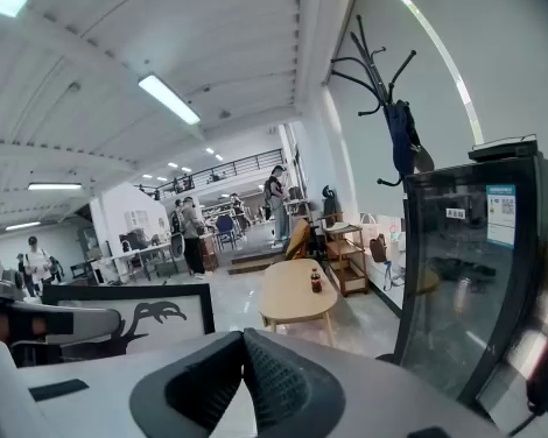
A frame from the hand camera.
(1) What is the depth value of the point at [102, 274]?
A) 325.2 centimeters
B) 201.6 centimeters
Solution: A
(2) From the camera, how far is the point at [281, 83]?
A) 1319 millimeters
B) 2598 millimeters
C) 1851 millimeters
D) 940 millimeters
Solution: B
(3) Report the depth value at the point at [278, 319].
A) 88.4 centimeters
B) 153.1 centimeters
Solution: A
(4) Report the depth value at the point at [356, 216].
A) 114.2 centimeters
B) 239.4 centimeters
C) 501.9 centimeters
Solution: B
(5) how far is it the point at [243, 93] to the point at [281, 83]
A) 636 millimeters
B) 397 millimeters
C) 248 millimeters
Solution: A
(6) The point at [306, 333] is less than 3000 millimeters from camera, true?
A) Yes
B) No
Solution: A
